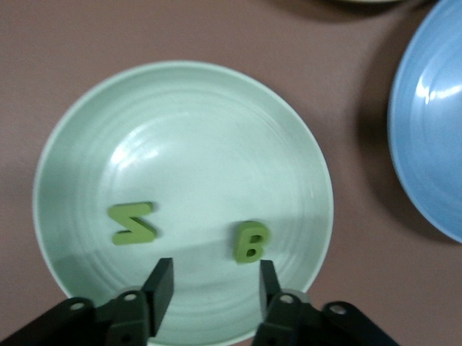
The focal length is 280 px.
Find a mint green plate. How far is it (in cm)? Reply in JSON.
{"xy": [191, 138], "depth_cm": 20.1}
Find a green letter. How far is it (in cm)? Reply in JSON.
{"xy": [140, 232], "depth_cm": 20.3}
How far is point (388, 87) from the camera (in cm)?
20.3
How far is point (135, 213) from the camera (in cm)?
20.1
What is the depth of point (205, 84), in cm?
18.3
